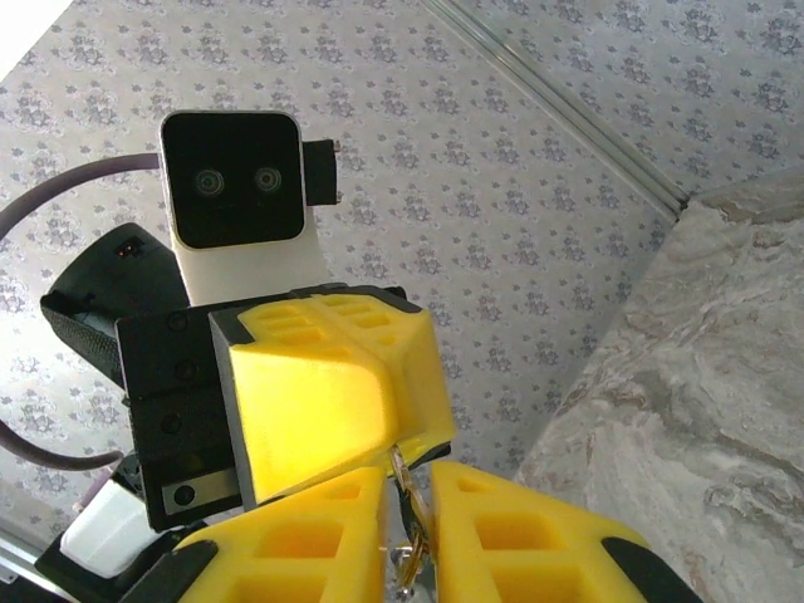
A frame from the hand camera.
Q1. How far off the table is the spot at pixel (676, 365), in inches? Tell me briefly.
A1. Its height is 0.0 inches.

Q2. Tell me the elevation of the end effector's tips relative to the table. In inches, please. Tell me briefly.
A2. The drop is 14.6 inches.

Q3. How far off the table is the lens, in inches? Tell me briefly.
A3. The camera is at 16.0 inches.

